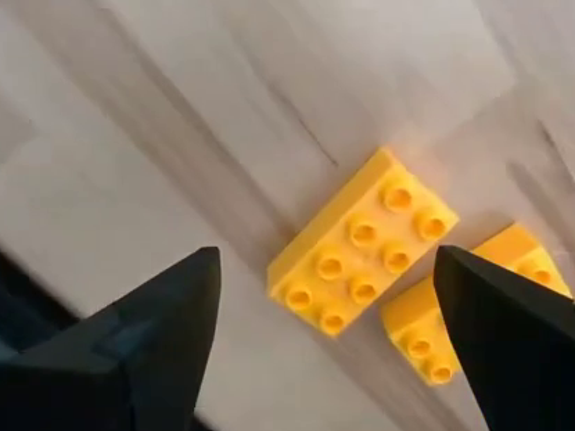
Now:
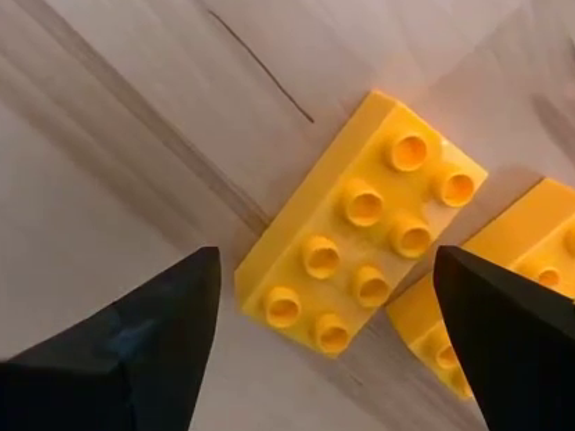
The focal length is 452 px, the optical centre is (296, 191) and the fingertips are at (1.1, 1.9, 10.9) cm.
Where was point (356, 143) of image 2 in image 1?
[364, 186]
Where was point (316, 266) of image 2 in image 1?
[325, 271]
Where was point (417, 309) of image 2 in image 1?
[401, 309]
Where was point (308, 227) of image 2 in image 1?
[323, 241]
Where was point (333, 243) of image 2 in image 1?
[339, 255]
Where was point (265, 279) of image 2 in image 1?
[288, 274]
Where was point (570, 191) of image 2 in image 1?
[528, 237]
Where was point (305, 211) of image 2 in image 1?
[322, 229]
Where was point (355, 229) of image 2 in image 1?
[356, 248]
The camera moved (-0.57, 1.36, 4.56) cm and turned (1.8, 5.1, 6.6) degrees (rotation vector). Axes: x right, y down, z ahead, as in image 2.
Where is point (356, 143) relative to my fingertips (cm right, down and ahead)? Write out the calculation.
Match in image 1: (364, 186)
Lens distortion: small
Corrected for the turn = (364, 186) rotated by (-1.8, -5.1, -6.6) degrees = (323, 195)
Disparity in y = 195 − 143 = 52 px
Pixels from centre = 195 − 191 = 4 px
Depth = (focal length × move down − pixels from centre × move ahead) ÷ disparity = (452 × 1.36 − 4 × 4.56) ÷ 52 = (614.72 − 18.24) ÷ 52 = 596.48 ÷ 52 = 11.5 cm
Right of the camera = (x − centre x) × depth ÷ focal length = (356 − 296) × 11.5 ÷ 452 = 1.5 cm
Down from the camera = (y − centre y) × depth ÷ focal length = (143 − 191) × 11.5 ÷ 452 = -1.2 cm
From the fingertips = (right, down, depth) − fingertips = (1.5, -1.2, 11.5) − (1.1, 1.9, 10.9) = (0.4, -3.1, 0.6) cm
Between the fingers? no
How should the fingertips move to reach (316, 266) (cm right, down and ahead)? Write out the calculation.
Match in image 1: (325, 271)
Lens distortion: small
Corrected for the turn = (325, 271) rotated by (-1.8, -5.1, -6.6) degrees = (295, 284)
Disparity in x = 295 − 316 = -21 px
Pixels from centre = 295 − 296 = -1 px
Depth = (focal length × move right − pixels from centre × move ahead) ÷ disparity = (452 × (-0.57) − (-1) × 4.56) ÷ (-21) = (-257.64 − (-4.56)) ÷ (-21) = -253.08 ÷ (-21) = 12.1 cm
Right of the camera = (x − centre x) × depth ÷ focal length = (316 − 296) × 12.1 ÷ 452 = 0.5 cm
Down from the camera = (y − centre y) × depth ÷ focal length = (266 − 191) × 12.1 ÷ 452 = 2.0 cm
From the fingertips = (right, down, depth) − fingertips = (0.5, 2.0, 12.1) − (1.1, 1.9, 10.9) = (-0.6, 0.1, 1.2) cm
Between the fingers? maybe
